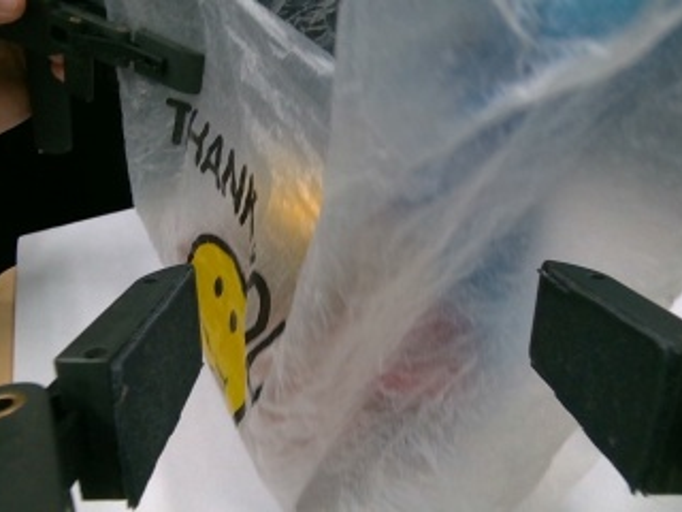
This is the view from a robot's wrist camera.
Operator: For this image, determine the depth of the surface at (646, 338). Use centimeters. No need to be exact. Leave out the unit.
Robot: 7
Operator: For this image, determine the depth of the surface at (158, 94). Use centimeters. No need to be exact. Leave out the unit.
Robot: 27
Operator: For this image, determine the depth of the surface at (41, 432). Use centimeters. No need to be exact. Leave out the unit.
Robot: 5
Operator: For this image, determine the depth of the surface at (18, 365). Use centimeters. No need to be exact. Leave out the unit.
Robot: 31
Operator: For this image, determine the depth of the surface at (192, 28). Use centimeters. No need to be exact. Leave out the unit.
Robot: 25
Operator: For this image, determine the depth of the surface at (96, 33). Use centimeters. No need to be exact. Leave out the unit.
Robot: 25
